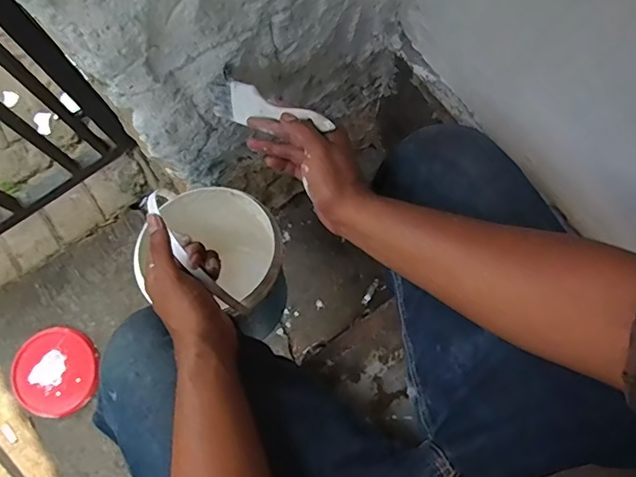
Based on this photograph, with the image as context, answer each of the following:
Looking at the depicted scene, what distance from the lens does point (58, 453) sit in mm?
1044

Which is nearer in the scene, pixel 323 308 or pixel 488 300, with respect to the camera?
pixel 488 300

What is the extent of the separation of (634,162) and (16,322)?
1183mm

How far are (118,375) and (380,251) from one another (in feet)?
0.922

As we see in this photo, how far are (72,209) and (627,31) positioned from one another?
111.6cm

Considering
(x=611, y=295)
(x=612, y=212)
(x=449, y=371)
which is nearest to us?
(x=611, y=295)

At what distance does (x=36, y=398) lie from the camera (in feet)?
3.504

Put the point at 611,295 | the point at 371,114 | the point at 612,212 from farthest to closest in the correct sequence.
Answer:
the point at 371,114, the point at 612,212, the point at 611,295

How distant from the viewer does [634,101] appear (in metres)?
0.495

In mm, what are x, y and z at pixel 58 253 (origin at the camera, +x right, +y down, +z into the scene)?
(-586, 34, 1149)

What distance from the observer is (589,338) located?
1.241 ft

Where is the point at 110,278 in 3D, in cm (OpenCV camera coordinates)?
(-46.5, 8.9, 114.1)

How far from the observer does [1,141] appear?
4.010ft

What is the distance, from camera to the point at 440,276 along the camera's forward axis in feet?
1.469

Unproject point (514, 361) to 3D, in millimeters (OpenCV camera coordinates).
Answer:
(170, 107, 446)

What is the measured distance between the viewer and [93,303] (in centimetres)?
112.6

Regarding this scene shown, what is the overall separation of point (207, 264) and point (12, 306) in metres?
0.831

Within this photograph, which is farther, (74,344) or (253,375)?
(74,344)

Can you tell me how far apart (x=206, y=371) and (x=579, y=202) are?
518 mm

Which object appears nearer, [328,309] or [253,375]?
[253,375]

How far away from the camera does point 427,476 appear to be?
434 mm

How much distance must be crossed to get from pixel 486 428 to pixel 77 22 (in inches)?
19.95

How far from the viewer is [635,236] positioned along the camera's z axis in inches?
23.63
